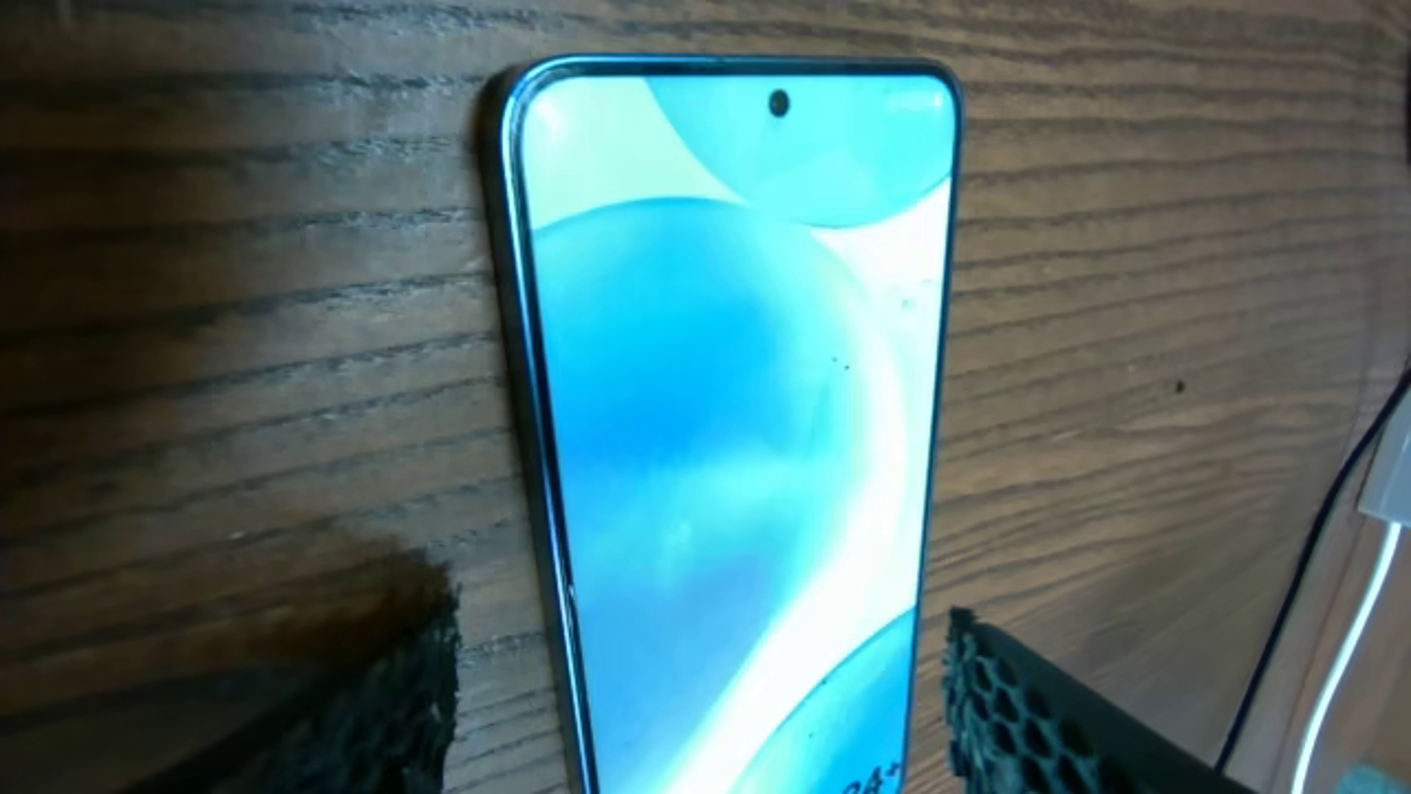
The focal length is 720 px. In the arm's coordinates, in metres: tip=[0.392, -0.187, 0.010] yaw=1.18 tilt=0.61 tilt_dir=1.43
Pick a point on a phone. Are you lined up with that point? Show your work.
Phone: at (722, 188)
Spot straight below the gripper: (649, 603)
Error right in the image ≈ 0.011 m
Error up in the image ≈ 0.058 m
Image right, in the arm's axes = (cos(yaw), sin(yaw)) = (cos(1.18), sin(1.18)) = (0.381, 0.925)
Image up, in the arm's axes = (-sin(yaw), cos(yaw)) = (-0.925, 0.381)
Move = error right * image right + error up * image up = 0.011 * (0.381, 0.925) + 0.058 * (-0.925, 0.381) = (-0.049, 0.032) m
Target = tip + move = (0.392, -0.187) + (-0.049, 0.032) = (0.343, -0.155) m
Distance to move = sqrt((-0.049)^2 + 0.032^2) = 0.059 m
Lined up (within 0.02 m)? 0.059 >= 0.02, so no
